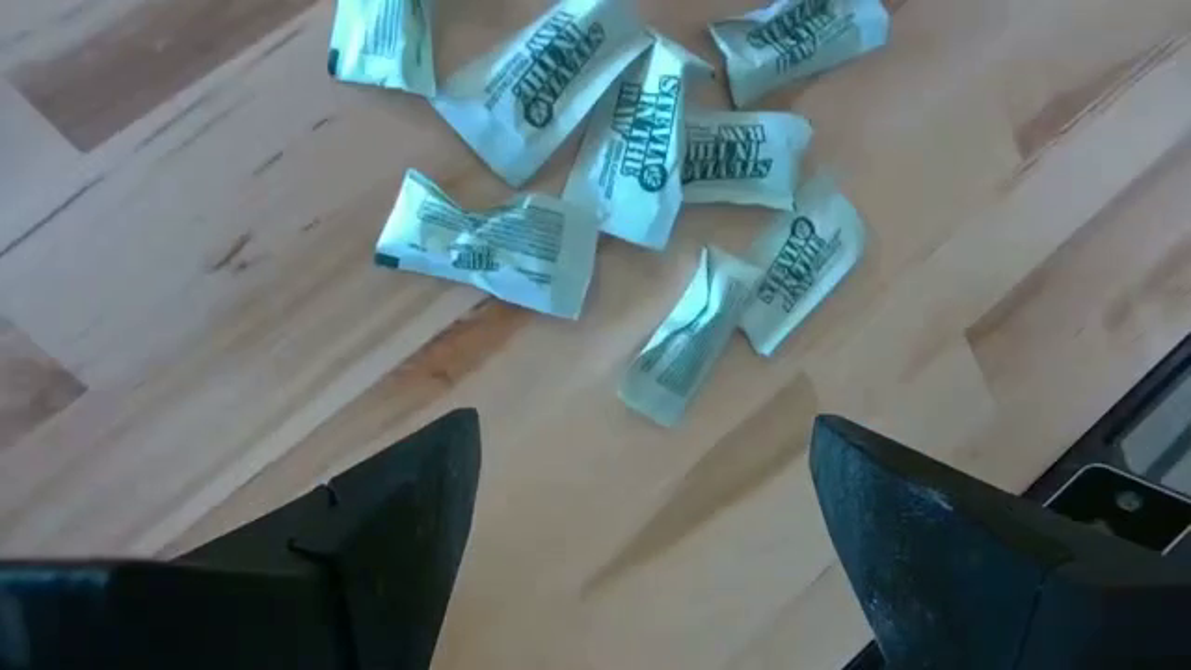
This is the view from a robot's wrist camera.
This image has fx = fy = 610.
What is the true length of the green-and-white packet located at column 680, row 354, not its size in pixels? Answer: 6.0 cm.
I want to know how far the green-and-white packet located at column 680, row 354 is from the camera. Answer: 20.1 cm.
